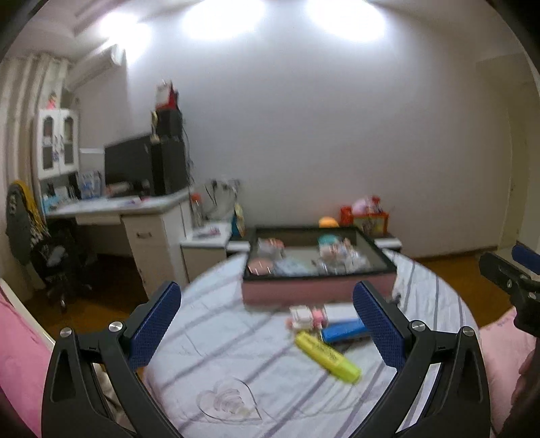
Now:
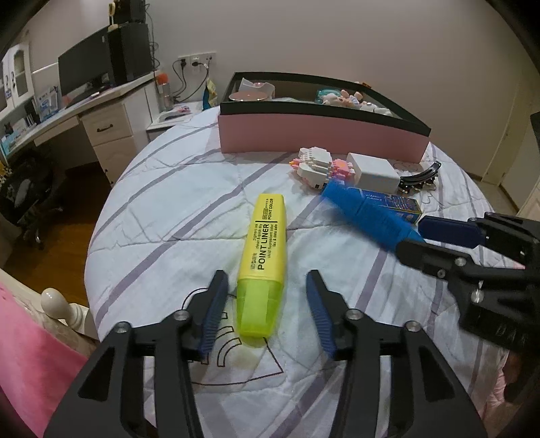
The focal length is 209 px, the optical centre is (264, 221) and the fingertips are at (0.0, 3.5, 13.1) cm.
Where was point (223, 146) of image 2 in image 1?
[244, 299]
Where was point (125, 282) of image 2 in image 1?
[185, 372]
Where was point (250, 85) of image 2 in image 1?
[265, 248]
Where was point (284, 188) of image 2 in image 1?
[278, 333]
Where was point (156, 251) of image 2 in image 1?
[203, 360]
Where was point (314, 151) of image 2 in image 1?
[299, 312]
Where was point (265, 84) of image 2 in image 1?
[276, 243]
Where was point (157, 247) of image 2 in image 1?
[204, 358]
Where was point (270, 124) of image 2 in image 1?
[274, 289]
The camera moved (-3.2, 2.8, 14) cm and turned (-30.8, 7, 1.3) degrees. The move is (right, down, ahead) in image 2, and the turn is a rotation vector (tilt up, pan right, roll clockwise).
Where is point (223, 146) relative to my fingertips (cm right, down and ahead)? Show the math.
Match in image 1: (244, 299)
Lens distortion: too large to triangulate
Estimated depth ≈ 21.3 cm
Right of the camera ≈ -4.5 cm
Down from the camera ≈ -8.2 cm
Offset = (right, down, depth) - fingertips = (-4.5, -8.2, 21.3) - (0.0, 3.5, 13.1) = (-4.5, -11.7, 8.2) cm
Is that point where the fingertips would close? no
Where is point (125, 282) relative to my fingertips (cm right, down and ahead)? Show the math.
Match in image 1: (185, 372)
Lens distortion: large, but it mostly cancels out here
With the camera's turn undone = (185, 372) rotated by (30.8, -7, -1.3) degrees = (175, 244)
Shift in x = 175 - 125 = 50 px
Pixels from centre = 175 - 264 = -89 px
Depth = (focal length × move right - pixels from centre × move ahead) / shift = (209 × (-3.2) - (-89) × 14) / 50 = (-668.8 - (-1246)) / 50 = 577.2 / 50 = 11.5 cm
Right of the camera ≈ -9.5 cm
Down from the camera ≈ 4.2 cm
Offset = (right, down, depth) - fingertips = (-9.5, 4.2, 11.5) - (0.0, 3.5, 13.1) = (-9.5, 0.7, -1.6) cm
Is that point where the fingertips would close? no
